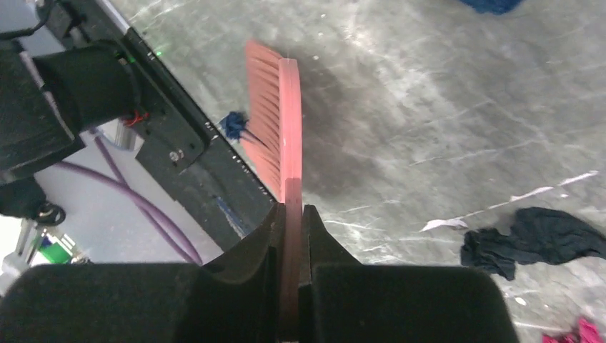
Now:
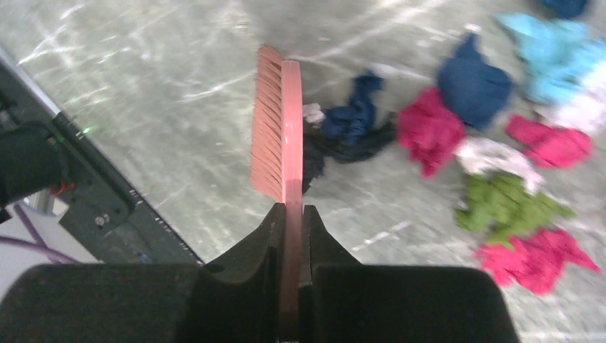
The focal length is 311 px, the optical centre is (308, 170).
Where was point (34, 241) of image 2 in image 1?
[116, 178]
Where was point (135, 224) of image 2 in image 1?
[210, 163]
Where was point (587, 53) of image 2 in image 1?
out of view
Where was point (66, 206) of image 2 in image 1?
[142, 140]
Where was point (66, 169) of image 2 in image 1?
[138, 96]
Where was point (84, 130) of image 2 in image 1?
[156, 49]
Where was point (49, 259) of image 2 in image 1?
[129, 196]
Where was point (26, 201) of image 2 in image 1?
[105, 134]
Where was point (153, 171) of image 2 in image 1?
[231, 99]
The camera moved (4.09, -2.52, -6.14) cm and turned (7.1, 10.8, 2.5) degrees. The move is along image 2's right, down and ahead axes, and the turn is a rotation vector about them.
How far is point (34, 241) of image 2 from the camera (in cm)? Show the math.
Same point in image 1: (116, 178)
Lens distortion: small
Corrected for the turn = (116, 178) rotated by (-7.1, -10.8, -2.5) degrees = (21, 233)
Shift in x = 21 - 34 = -13 px
Pixels from centre = 21 - 308 = -287 px
Depth = (focal length × move right - pixels from centre × move ahead) / shift = (311 × 4.09 - (-287) × (-6.14)) / (-13) = (1271.99 - 1762.18) / (-13) = -490.19 / (-13) = 37.7 cm
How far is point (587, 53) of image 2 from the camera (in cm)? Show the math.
Same point in image 1: out of view, so can't triangulate
Depth by eye ≈ 16.6 cm
